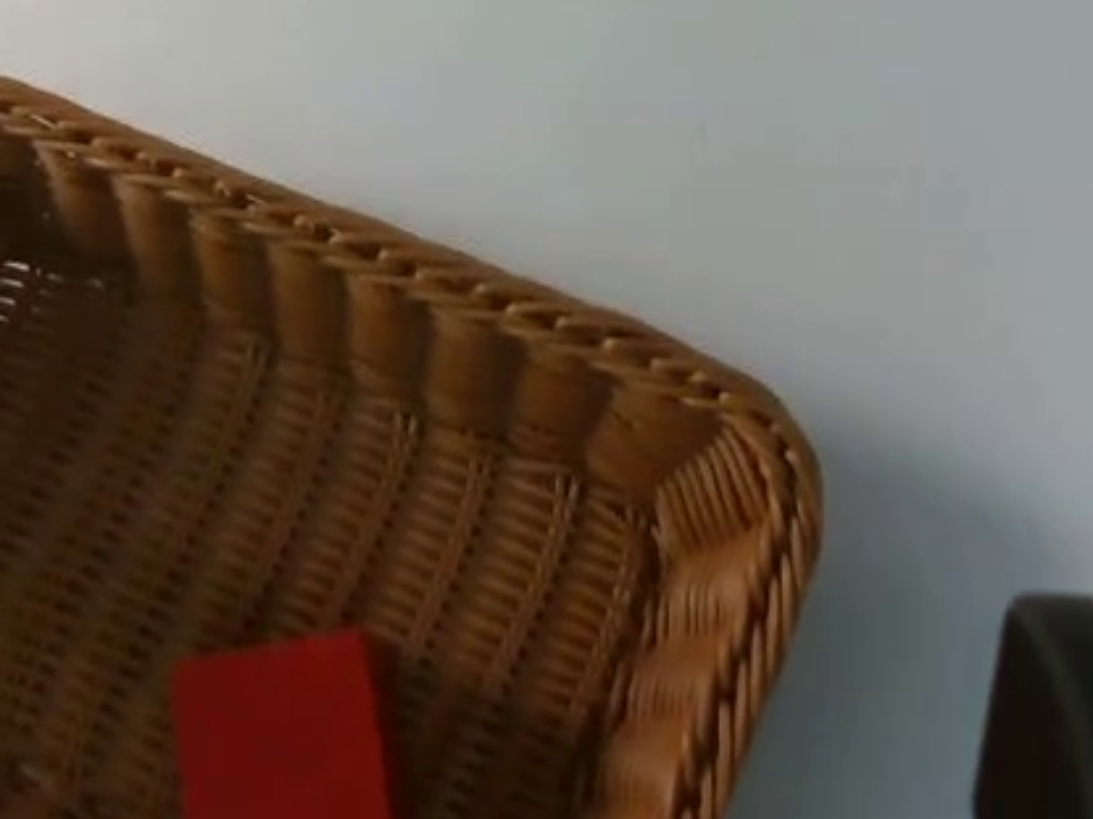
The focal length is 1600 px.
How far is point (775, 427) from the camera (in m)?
0.383
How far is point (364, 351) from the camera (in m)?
0.466
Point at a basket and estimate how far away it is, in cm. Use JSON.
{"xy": [446, 364], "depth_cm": 44.6}
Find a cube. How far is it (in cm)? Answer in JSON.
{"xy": [285, 751], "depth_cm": 42.9}
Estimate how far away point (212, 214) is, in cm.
43.9
